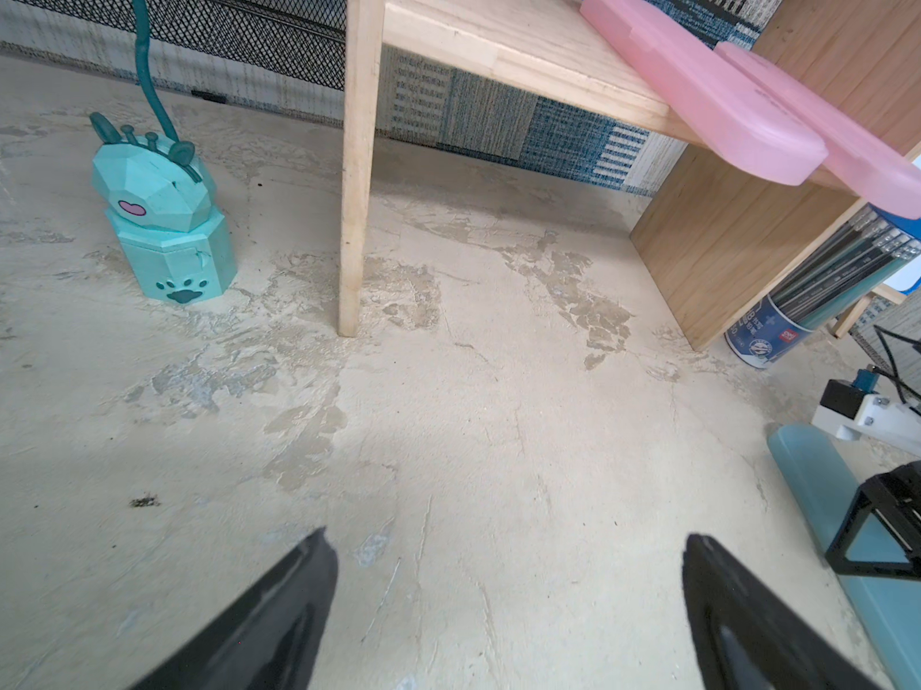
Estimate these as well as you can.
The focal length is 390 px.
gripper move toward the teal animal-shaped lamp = 20.9 cm to the left; 6.2 cm up; 17.6 cm forward.
